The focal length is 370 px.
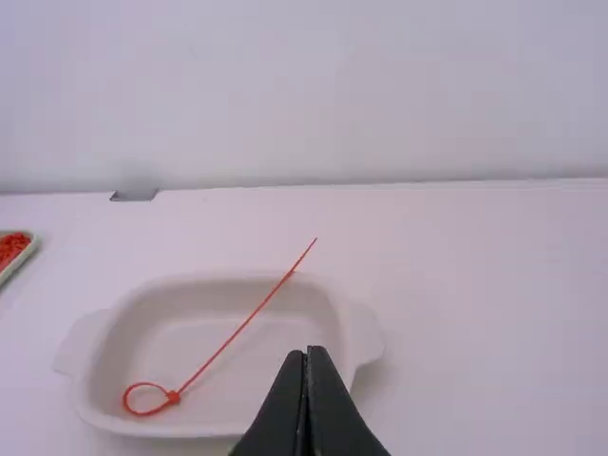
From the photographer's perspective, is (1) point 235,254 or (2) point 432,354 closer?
(2) point 432,354

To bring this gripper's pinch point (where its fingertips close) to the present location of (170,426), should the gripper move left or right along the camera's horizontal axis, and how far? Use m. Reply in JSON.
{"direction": "left", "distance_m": 0.085}

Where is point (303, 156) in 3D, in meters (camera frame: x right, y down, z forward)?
(-0.003, -0.116, 0.571)

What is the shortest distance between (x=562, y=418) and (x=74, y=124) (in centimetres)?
65.3

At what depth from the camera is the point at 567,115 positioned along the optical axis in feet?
1.803

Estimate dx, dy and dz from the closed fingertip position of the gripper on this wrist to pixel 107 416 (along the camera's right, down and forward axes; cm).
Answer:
(-12.6, 8.2, 13.9)

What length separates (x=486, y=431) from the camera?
0.847 feet

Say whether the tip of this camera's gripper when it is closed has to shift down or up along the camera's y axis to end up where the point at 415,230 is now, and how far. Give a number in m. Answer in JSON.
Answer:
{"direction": "up", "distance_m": 0.037}

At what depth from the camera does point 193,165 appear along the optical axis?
0.574 meters

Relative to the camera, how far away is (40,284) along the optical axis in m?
0.393

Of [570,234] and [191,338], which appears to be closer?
[191,338]

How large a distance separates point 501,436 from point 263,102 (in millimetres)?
466

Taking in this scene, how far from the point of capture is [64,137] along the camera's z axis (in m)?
0.543

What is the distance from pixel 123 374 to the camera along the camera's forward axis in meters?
0.289

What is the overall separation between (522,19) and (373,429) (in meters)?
0.527

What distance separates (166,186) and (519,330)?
1.680 ft

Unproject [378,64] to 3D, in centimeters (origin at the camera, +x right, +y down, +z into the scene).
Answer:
(10.0, -22.9, 50.5)

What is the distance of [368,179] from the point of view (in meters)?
0.594

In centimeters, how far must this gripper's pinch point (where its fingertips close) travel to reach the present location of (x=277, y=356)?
22.7

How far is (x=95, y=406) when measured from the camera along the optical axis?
24.1 cm

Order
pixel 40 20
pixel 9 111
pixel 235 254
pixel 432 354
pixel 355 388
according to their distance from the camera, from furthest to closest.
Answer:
pixel 9 111
pixel 40 20
pixel 235 254
pixel 432 354
pixel 355 388

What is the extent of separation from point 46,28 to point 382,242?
19.73 inches

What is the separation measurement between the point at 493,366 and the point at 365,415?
118 millimetres

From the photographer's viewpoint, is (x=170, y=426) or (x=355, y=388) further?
(x=355, y=388)

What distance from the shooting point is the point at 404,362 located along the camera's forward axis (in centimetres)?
30.7

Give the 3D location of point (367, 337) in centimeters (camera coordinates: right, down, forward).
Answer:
(4.8, 8.1, 28.8)

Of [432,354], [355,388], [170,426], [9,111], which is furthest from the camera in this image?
[9,111]
